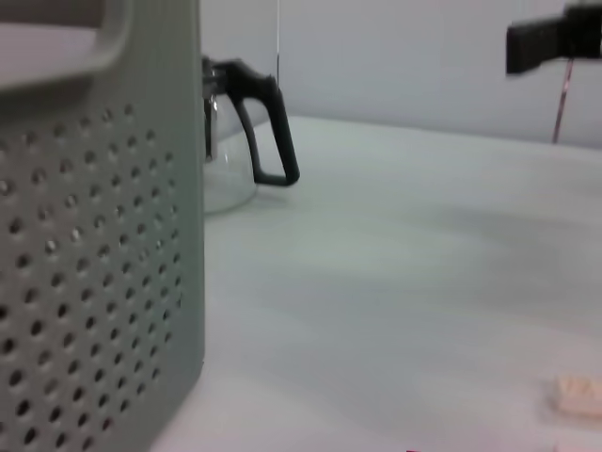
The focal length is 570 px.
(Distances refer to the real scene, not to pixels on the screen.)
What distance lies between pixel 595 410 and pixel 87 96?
25.5 cm

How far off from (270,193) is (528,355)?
0.943 ft

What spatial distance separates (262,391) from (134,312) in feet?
0.32

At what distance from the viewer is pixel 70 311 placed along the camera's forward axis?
0.574ft

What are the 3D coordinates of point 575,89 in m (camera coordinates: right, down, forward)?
(0.344, -0.173, 0.712)

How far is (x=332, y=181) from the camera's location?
579 mm

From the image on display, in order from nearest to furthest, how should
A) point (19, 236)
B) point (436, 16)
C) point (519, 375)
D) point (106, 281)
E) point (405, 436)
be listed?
point (19, 236)
point (106, 281)
point (405, 436)
point (519, 375)
point (436, 16)

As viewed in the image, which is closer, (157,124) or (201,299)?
(157,124)

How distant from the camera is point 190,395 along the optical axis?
0.28 m

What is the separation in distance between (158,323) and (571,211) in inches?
16.69

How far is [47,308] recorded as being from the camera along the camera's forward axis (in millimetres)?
166

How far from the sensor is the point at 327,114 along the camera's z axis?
0.85m

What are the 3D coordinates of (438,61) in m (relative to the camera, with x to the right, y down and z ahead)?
(0.189, -0.223, 0.762)

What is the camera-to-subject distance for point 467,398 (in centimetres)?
28.0

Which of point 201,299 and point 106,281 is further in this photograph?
point 201,299

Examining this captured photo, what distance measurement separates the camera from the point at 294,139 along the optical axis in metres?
0.73

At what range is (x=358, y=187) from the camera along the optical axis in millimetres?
563

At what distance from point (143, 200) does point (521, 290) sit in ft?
0.90

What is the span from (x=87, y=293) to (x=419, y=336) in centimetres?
20.4

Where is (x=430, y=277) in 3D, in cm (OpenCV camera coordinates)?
(9.3, 3.2, 39.4)

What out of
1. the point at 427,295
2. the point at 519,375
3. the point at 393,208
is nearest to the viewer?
the point at 519,375

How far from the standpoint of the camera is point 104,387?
198 mm

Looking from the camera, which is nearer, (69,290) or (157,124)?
(69,290)
